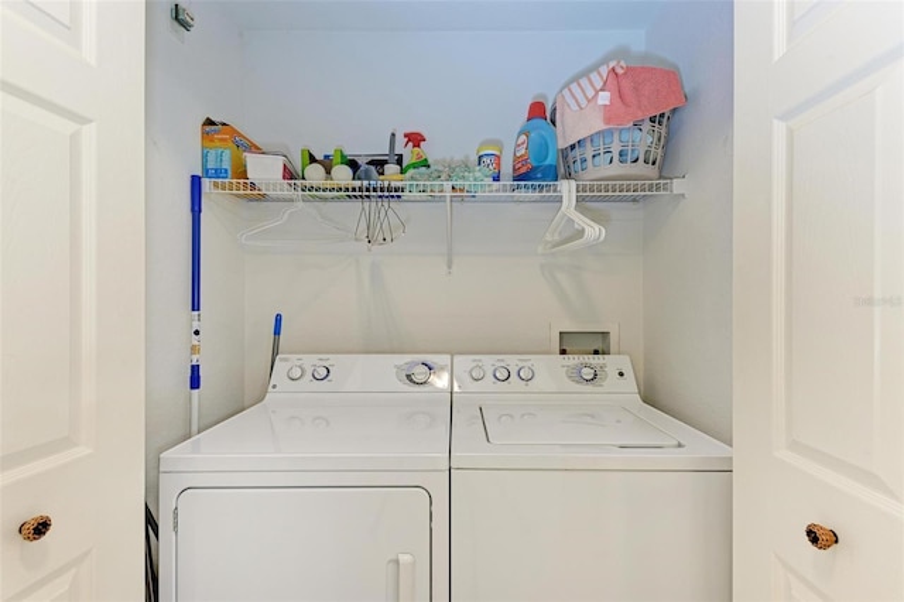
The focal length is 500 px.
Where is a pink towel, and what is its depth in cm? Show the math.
Location: (582, 105)
Edge pixels: (558, 146), (610, 61)
Apparent size = √((610 − 558)² + (146 − 61)²) = 100 px
Real size ≈ 30.1 cm
Depth = focal length × real size ÷ apparent size = 500 × 30.1 ÷ 100 = 150.5 cm
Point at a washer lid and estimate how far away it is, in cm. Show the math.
Location: (572, 427)
Edge pixels: (483, 421), (680, 443)
Apparent size = √((680 − 483)² + (443 − 421)²) = 198 px
Real size ≈ 53.6 cm
Depth = focal length × real size ÷ apparent size = 500 × 53.6 ÷ 198 = 135.4 cm
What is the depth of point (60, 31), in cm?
84.1
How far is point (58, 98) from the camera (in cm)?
83.5
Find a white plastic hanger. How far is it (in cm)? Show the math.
Location: (291, 242)
Edge pixels: (239, 233), (352, 232)
Apparent size = √((352 − 239)² + (233 − 232)²) = 113 px
Real size ≈ 40.8 cm
Depth = focal length × real size ÷ apparent size = 500 × 40.8 ÷ 113 = 180.5 cm
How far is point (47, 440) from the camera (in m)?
0.828
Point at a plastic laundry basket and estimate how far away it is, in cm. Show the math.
Location: (619, 151)
Edge pixels: (560, 168), (667, 137)
Apparent size = √((667 − 560)² + (168 − 137)²) = 111 px
Real size ≈ 33.6 cm
Depth = focal length × real size ÷ apparent size = 500 × 33.6 ÷ 111 = 151.4 cm
